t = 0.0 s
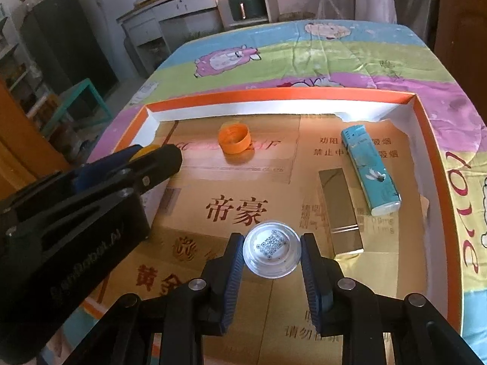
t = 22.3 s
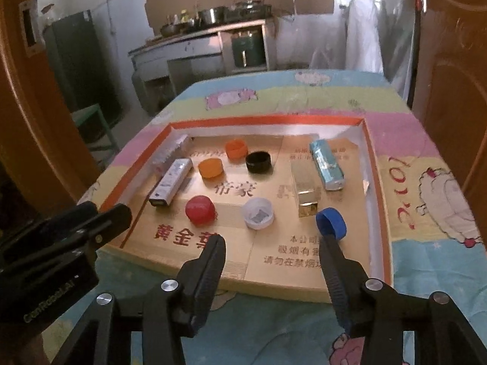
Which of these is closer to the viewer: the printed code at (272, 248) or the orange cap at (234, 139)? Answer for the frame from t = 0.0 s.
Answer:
the printed code
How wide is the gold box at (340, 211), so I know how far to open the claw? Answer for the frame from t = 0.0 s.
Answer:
0.017 meters
